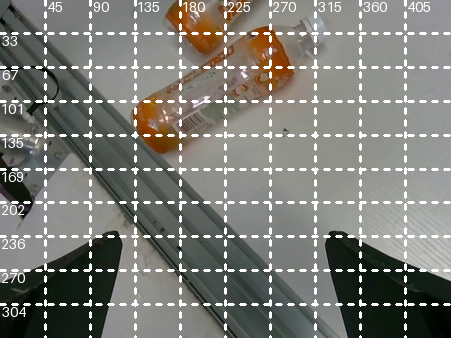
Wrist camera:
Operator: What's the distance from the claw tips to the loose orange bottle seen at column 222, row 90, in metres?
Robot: 0.243
